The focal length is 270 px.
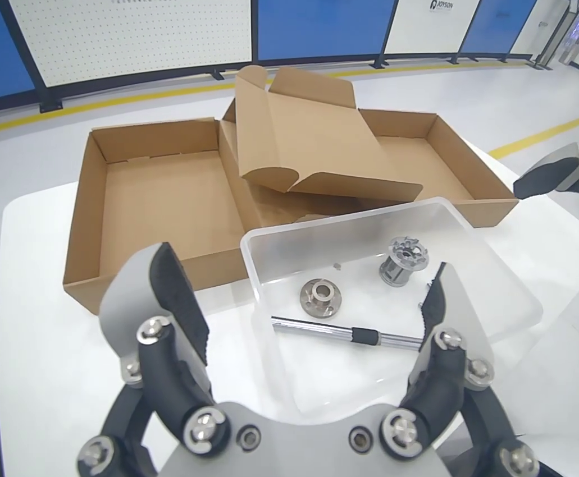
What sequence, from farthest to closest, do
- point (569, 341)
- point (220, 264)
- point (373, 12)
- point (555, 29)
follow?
point (555, 29) > point (373, 12) > point (569, 341) > point (220, 264)

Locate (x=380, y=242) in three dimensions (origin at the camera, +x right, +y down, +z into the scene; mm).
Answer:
(140, 6, 410)

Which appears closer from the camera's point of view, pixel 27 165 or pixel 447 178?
pixel 447 178

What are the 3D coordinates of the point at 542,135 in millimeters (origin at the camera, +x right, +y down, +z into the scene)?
(2226, -915, 2229)

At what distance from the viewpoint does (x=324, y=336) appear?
1.099 ft

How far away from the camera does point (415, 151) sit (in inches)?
25.09

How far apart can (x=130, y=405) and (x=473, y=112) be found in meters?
3.008

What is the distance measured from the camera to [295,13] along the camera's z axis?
1.916 meters

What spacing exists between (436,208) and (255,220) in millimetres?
262

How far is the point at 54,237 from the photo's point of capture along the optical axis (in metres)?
0.398

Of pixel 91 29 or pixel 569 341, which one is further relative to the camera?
pixel 91 29

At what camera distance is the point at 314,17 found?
1995 mm

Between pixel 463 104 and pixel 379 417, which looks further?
pixel 463 104

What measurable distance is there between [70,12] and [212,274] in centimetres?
194.3

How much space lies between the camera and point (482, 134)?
206.3 centimetres

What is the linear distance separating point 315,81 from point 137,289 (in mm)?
598

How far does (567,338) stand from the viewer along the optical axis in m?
0.983

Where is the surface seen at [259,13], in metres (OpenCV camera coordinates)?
(-0.202, -1.515, 1.813)

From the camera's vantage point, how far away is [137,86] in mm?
1876

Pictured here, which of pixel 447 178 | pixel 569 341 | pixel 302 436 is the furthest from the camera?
pixel 569 341

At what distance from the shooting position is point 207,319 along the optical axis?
13.31 inches

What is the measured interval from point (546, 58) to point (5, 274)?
6.382m

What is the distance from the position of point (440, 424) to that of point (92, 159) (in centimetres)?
55.2
